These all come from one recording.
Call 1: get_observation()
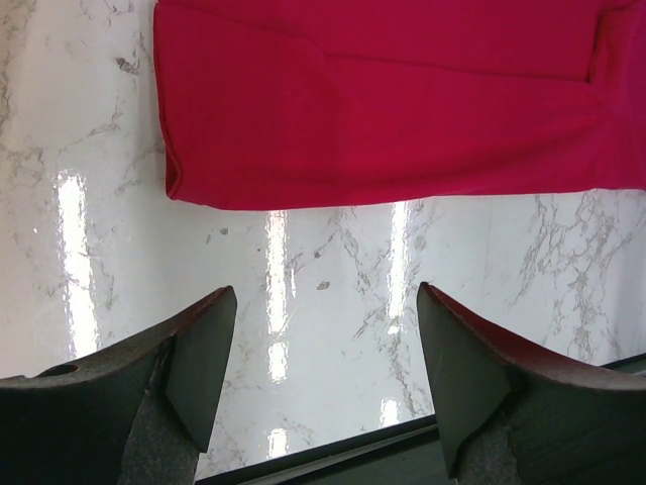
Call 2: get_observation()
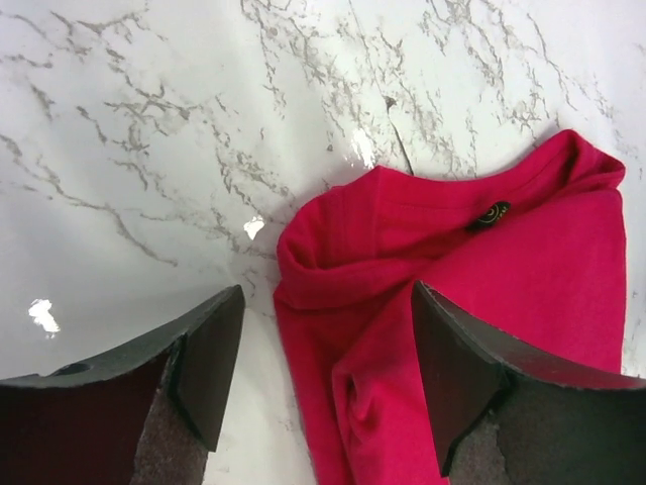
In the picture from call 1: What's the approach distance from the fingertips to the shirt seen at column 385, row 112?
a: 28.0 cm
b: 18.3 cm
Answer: b: 18.3 cm
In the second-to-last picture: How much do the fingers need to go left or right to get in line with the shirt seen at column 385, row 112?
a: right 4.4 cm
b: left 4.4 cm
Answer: a: right 4.4 cm
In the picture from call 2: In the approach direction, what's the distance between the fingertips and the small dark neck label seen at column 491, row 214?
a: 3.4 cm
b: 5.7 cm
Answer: b: 5.7 cm
